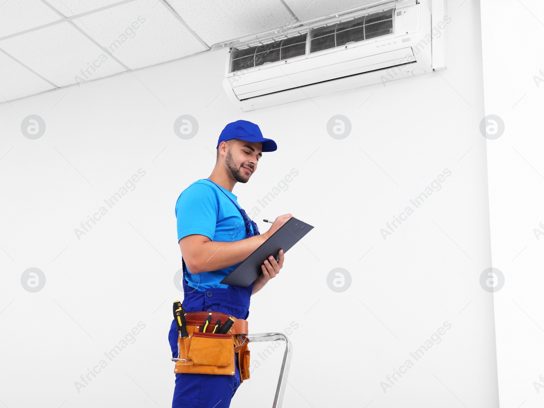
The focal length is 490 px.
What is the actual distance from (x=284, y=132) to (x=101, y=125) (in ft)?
4.69

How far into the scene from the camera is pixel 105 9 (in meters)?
2.85

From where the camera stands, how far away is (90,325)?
310 centimetres

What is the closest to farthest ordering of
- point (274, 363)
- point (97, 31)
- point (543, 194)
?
point (543, 194) < point (274, 363) < point (97, 31)

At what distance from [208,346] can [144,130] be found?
2.34m

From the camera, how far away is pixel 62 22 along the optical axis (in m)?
2.97

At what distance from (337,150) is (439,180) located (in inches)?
22.6

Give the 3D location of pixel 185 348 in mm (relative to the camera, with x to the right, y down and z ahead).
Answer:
(-226, 379, 1270)

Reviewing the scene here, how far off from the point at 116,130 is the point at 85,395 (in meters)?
1.75

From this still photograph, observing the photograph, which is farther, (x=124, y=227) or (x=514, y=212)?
(x=124, y=227)

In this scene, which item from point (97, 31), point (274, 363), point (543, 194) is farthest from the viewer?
point (97, 31)

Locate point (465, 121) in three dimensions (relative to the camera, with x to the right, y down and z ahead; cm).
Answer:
(95, -41, 242)

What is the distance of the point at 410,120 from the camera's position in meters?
2.55

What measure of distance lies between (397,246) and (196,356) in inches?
58.0

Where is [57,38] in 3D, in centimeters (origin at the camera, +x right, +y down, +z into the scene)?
(-138, -107, 311)

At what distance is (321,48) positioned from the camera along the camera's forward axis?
102 inches

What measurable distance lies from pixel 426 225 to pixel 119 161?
2064mm

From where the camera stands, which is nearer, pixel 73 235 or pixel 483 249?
pixel 483 249

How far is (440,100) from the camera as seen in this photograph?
2.50 m

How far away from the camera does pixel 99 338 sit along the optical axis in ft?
10.0

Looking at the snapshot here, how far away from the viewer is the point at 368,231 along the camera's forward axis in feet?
8.27

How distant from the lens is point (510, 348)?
6.75ft
